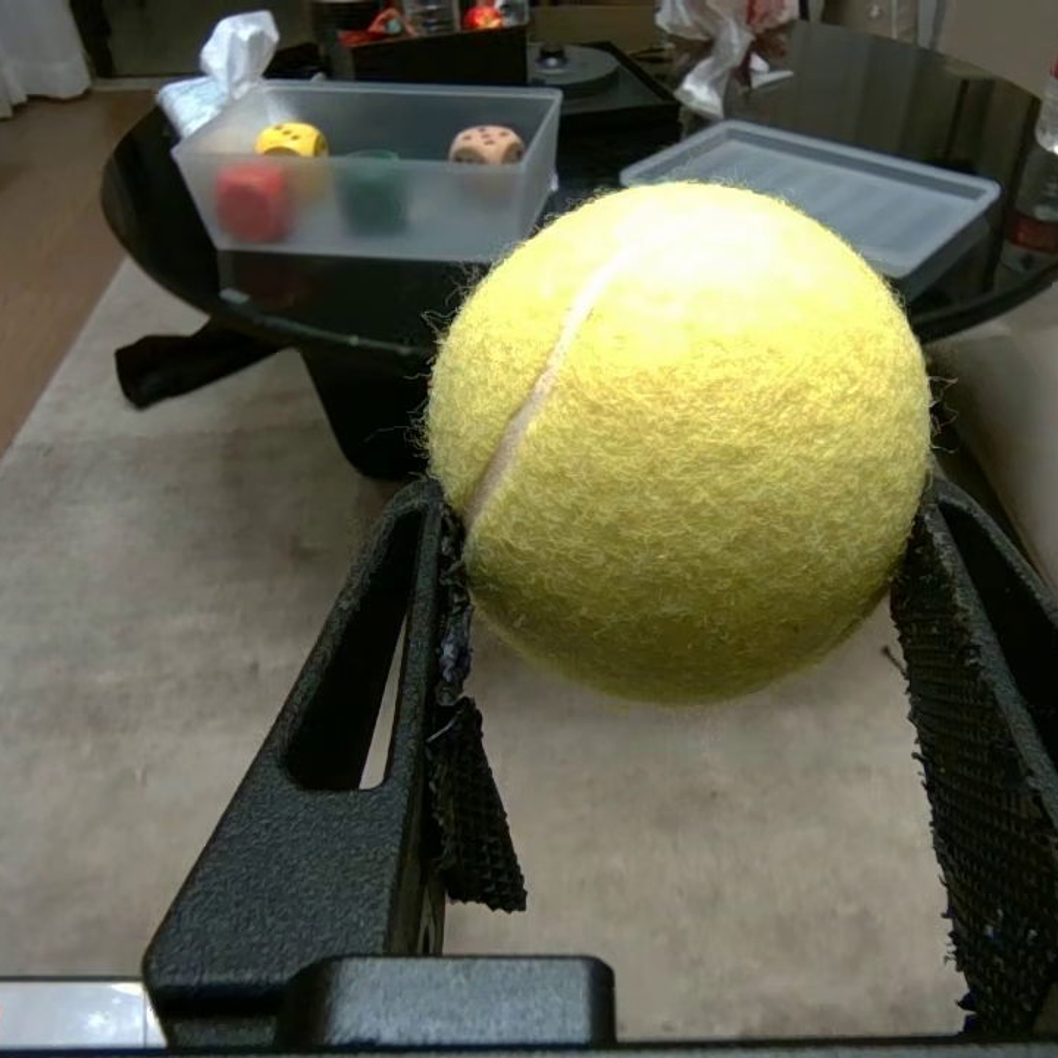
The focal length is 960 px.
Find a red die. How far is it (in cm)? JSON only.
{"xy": [252, 181], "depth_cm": 68.7}
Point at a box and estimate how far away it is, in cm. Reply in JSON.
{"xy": [388, 203], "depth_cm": 68.3}
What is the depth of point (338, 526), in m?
1.111
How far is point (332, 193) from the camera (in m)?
0.683
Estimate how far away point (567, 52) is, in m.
1.042
